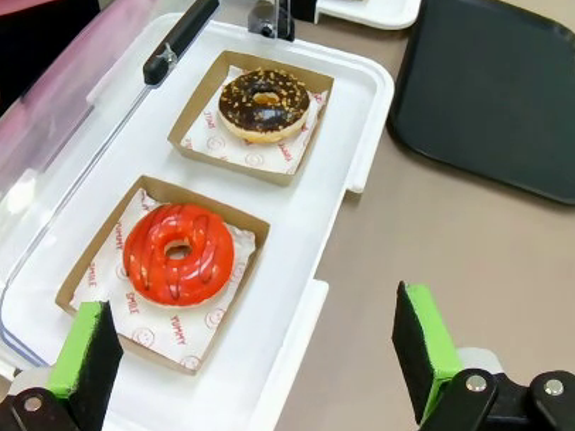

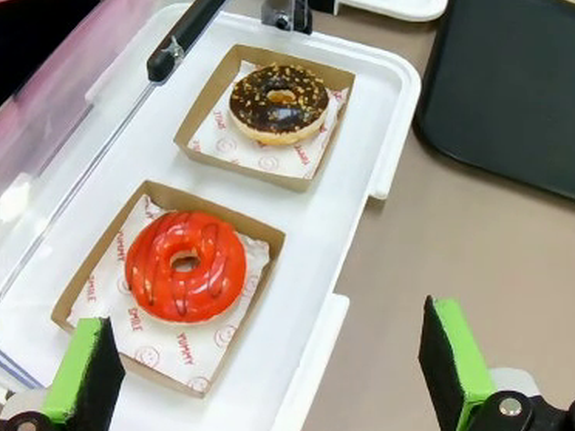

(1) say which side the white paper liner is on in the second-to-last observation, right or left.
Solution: Left
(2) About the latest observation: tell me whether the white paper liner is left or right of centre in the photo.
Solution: Left
